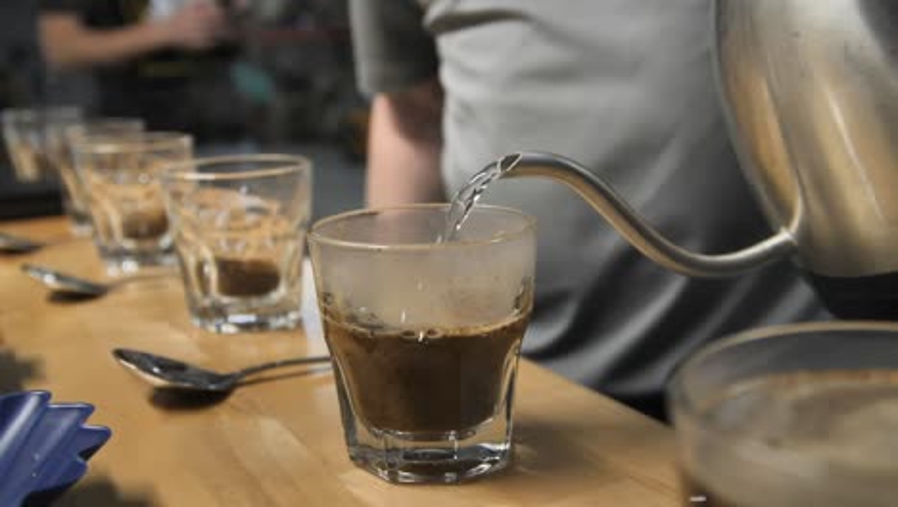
**Ignore everything else; how wide is the clear glass cup at (425, 335)?**
about 2.9 inches

**Looking at this photo, is the spoon handle at (284, 363) or the clear glass cup at (425, 335) farther from where the picture was taken?**
the spoon handle

